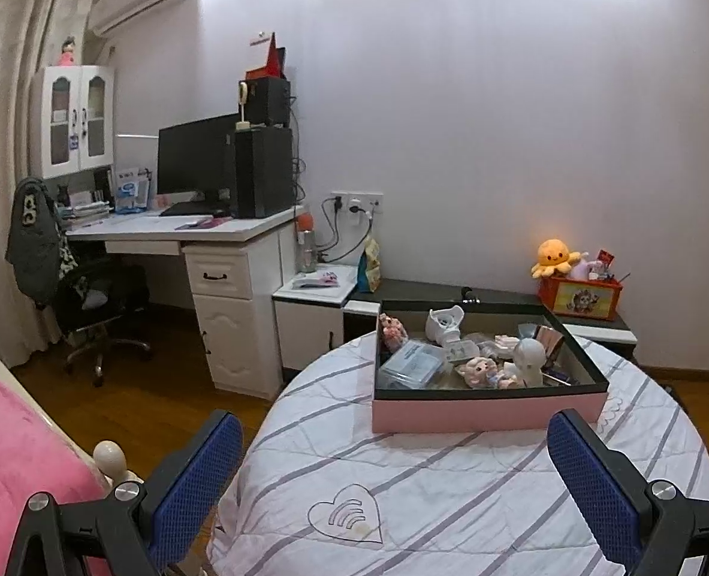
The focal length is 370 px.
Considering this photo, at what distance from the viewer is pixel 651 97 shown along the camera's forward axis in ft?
3.470

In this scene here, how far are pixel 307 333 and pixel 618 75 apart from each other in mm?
1748

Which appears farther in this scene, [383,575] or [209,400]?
[209,400]

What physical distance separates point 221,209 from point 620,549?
67.54 inches

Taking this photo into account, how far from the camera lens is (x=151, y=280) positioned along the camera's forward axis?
2.156 meters

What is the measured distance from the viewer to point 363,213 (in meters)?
1.623

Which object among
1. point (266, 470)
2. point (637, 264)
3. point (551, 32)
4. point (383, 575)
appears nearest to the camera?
point (383, 575)

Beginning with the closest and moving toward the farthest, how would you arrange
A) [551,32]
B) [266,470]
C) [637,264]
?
[266,470] < [551,32] < [637,264]

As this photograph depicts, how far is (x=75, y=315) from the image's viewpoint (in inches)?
56.39

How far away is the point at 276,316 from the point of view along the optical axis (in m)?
1.496

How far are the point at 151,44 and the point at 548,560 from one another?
2.643 m

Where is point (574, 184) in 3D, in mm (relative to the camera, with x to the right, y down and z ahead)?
(916, -451, 1320)

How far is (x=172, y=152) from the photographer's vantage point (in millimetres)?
1633

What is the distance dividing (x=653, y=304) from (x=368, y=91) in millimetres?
1663

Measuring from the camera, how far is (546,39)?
113.8 centimetres

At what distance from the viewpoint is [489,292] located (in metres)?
1.537

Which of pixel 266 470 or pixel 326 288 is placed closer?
pixel 266 470

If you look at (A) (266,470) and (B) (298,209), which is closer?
(A) (266,470)

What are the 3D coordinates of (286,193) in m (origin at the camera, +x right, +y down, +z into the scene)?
(-0.301, -0.414, 1.571)

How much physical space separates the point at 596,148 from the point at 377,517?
1595 mm

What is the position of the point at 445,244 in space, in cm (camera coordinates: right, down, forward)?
(39.5, -19.4, 157.6)

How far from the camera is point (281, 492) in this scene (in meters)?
0.301

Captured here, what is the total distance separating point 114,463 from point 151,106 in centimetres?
203.7
